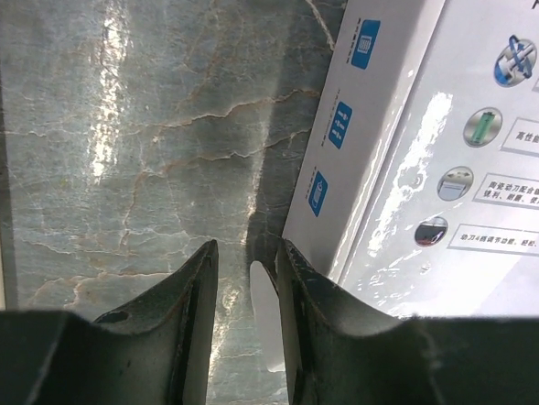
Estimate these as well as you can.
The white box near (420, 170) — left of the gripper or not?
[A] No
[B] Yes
A
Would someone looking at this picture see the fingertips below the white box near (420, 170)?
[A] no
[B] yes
B
